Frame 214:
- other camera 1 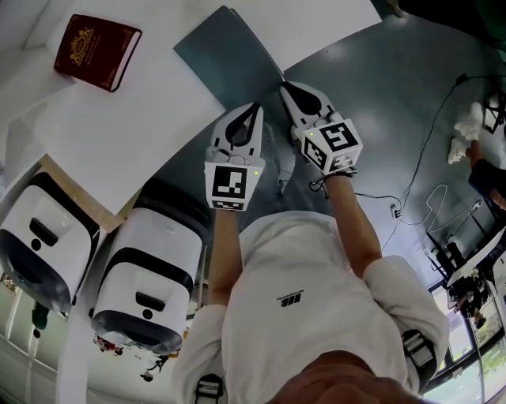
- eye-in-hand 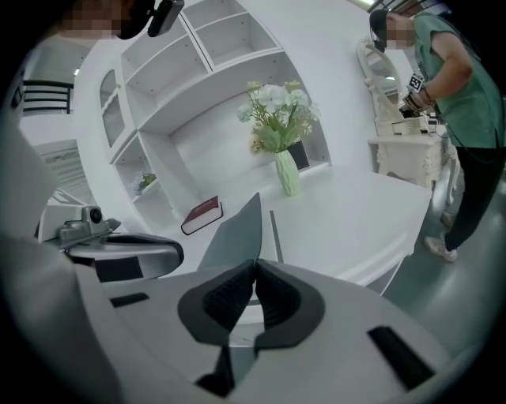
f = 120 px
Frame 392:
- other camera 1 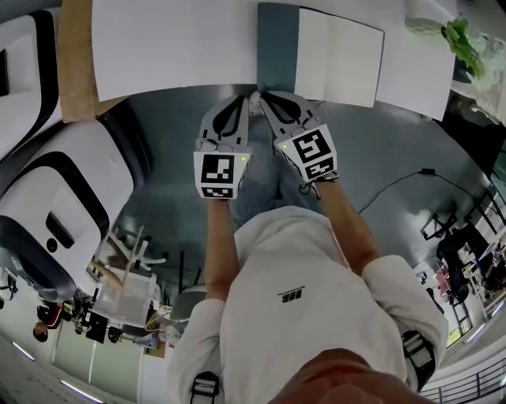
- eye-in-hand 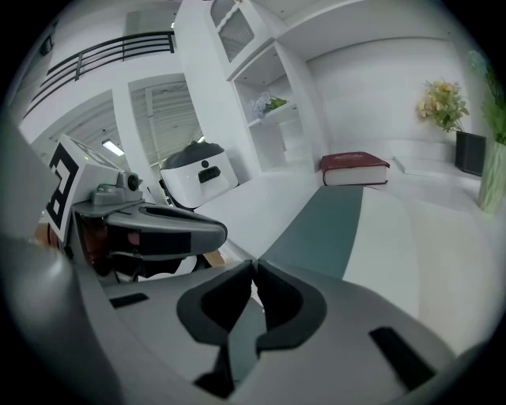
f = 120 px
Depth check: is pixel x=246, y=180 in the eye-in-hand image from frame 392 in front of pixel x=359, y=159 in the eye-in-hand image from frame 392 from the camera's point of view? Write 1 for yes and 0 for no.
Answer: 0
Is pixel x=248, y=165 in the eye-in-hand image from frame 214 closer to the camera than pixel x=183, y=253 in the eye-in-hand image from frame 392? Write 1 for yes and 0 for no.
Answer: 0
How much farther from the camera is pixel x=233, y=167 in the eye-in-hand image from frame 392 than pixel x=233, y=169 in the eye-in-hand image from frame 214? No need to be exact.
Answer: 22 in
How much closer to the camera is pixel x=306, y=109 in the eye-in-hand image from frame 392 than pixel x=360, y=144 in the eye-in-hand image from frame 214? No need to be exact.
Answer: 8 in
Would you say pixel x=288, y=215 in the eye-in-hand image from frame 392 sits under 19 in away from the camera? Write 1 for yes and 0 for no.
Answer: 1
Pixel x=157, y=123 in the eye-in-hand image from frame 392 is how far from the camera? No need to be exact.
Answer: 88 in
